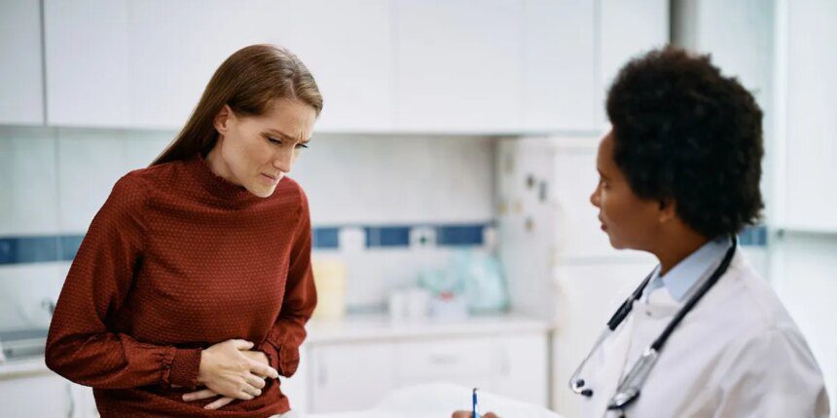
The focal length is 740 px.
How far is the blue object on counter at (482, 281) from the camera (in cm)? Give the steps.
Opposite edges: (481, 251), (481, 313)
Real size ≈ 30.2 cm
Size in pixels = 313 − 251 = 62 px
Depth = focal length × real size / size in pixels = 740 × 30.2 / 62 = 360.5 cm
